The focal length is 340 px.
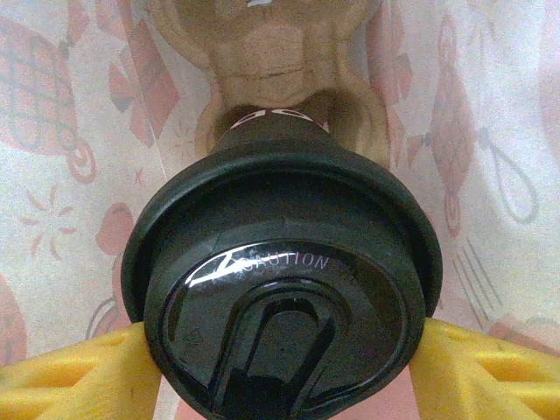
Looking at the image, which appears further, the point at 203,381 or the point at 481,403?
the point at 203,381

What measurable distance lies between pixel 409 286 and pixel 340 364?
0.027 m

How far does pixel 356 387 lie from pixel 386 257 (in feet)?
0.128

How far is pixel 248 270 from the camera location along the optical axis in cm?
7.4

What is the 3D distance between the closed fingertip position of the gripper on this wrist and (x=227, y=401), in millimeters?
22

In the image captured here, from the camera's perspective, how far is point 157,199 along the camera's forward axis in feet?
0.277

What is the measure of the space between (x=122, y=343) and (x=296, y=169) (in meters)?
0.057

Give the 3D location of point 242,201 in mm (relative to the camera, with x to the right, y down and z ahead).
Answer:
(-9, -2, 81)

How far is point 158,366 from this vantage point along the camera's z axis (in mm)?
86

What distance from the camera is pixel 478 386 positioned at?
0.061m

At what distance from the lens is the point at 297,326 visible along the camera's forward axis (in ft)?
0.261

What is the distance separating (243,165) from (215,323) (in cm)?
3.8

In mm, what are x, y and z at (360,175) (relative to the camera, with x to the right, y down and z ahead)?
(19, -8, 82)

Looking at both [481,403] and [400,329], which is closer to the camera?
[481,403]

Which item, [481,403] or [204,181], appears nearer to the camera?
[481,403]

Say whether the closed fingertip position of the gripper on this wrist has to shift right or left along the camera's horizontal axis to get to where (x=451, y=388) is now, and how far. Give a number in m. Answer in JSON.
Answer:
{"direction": "right", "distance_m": 0.034}

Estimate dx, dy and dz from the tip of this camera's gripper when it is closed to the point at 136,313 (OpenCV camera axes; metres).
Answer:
(-0.043, -0.006, 0.005)

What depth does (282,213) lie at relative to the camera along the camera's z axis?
75 mm

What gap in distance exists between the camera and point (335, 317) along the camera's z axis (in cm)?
7.9

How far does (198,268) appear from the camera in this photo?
74mm

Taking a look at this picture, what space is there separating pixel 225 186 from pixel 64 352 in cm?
5.1

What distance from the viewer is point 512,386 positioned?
0.060 m

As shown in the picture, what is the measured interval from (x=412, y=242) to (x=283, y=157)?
42mm

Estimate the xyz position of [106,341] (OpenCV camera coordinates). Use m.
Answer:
(-0.041, 0.031, 0.079)
